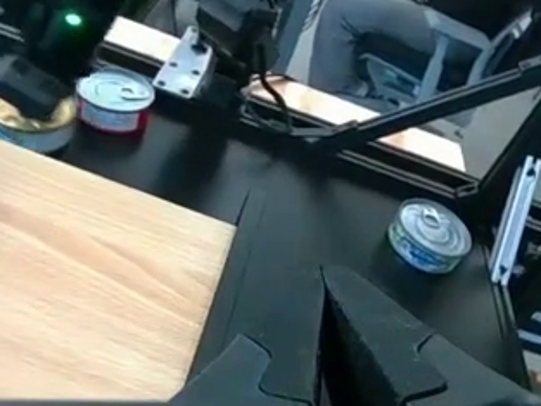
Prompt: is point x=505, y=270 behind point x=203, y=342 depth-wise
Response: yes

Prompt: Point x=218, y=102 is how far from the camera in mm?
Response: about 679 millimeters

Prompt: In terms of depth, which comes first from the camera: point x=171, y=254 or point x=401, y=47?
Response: point x=171, y=254

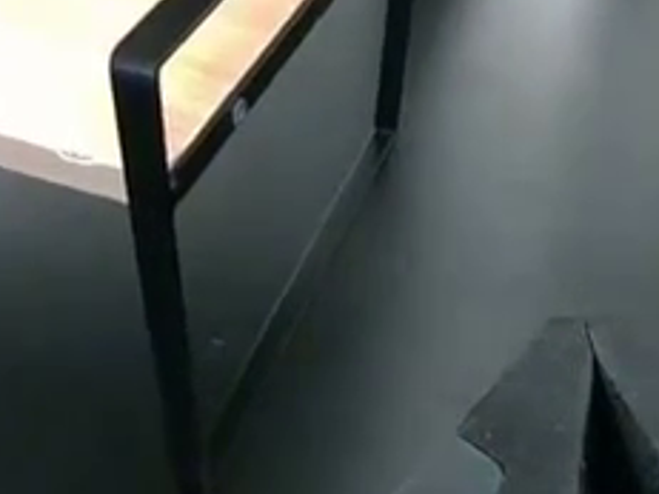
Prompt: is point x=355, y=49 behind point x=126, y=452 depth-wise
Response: yes

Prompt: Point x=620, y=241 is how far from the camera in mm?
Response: about 404 millimeters

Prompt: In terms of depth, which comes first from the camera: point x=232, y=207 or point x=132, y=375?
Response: point x=132, y=375

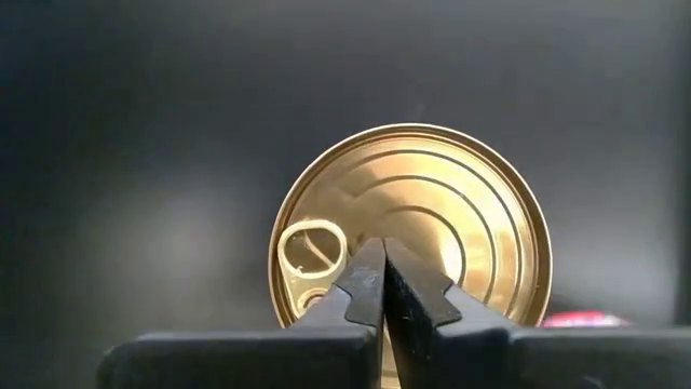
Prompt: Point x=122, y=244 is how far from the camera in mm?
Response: about 130 millimeters

